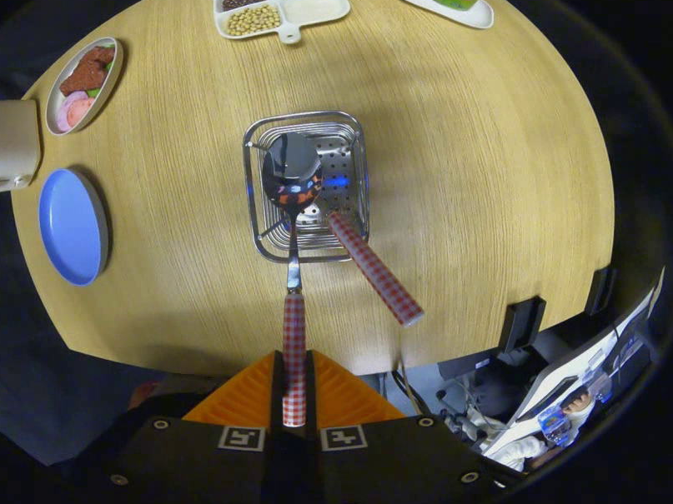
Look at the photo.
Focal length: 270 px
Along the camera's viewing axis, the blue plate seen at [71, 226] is 10.9 in out.
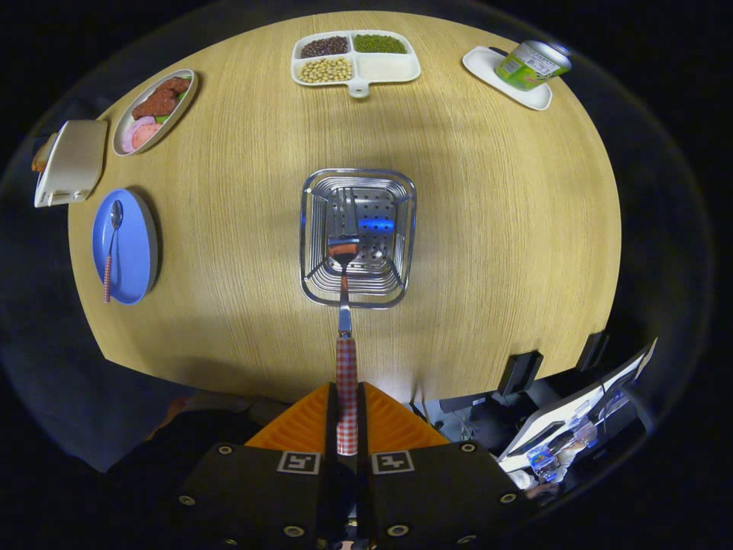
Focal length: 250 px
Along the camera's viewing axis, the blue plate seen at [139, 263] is 10.5 in out.
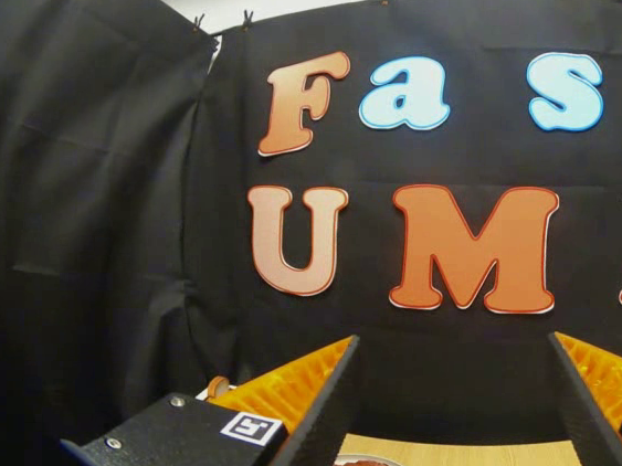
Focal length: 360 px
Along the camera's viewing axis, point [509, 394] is 25.7 in out.
